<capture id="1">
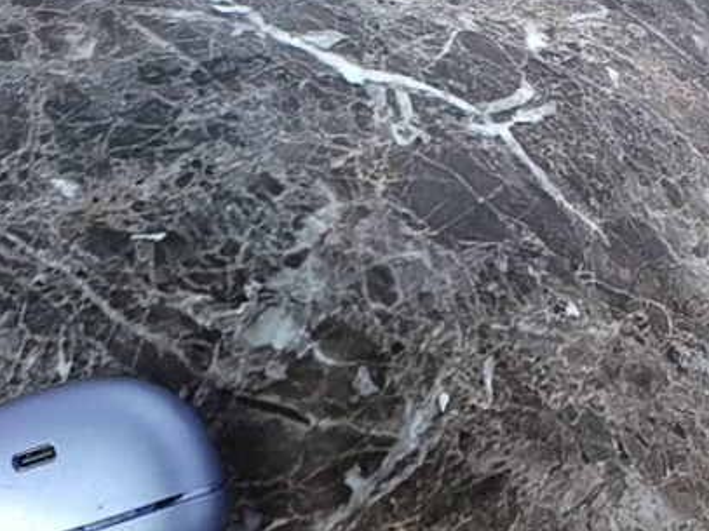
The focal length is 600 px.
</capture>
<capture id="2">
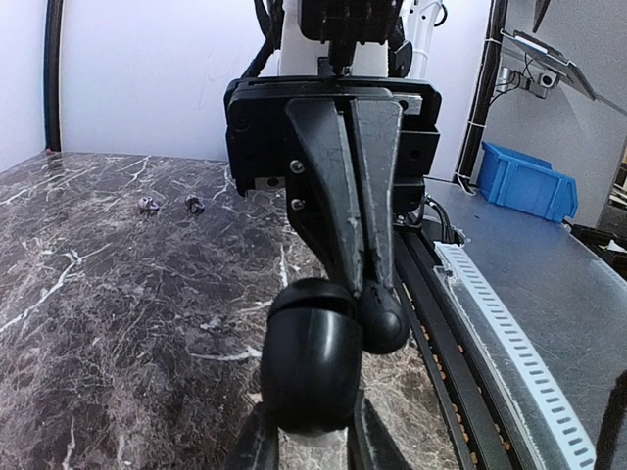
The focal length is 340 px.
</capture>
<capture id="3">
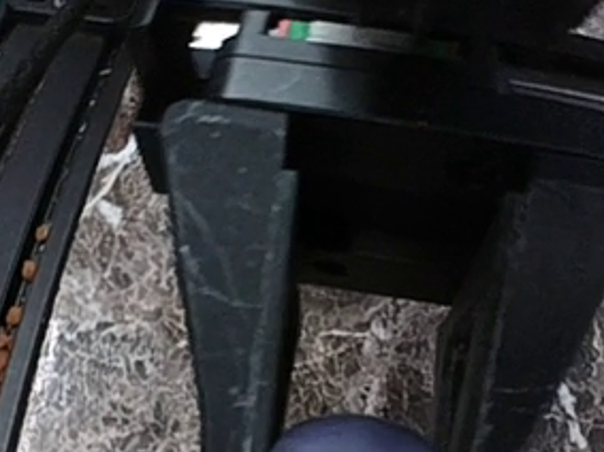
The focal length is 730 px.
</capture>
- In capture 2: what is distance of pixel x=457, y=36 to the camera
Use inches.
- 23.4 inches.
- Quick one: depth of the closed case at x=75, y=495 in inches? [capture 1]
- 3.6 inches.
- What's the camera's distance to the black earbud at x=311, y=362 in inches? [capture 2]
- 2.6 inches.
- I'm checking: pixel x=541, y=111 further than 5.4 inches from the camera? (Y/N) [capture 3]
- N.
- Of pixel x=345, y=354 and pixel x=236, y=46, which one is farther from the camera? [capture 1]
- Pixel x=236, y=46.
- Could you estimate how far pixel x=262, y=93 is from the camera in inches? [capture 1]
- 6.5 inches.
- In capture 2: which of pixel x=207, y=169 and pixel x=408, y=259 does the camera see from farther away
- Pixel x=207, y=169.
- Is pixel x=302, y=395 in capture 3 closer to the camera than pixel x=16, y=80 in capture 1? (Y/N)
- N.
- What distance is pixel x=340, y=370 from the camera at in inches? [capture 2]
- 2.6 inches.
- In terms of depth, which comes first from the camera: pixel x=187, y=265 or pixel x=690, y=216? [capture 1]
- Pixel x=187, y=265.
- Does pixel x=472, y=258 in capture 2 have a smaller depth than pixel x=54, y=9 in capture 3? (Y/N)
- N.
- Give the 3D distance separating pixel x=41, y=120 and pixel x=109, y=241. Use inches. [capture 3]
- 3.0 inches.
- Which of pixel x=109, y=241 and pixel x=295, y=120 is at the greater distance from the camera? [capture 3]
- Pixel x=109, y=241.
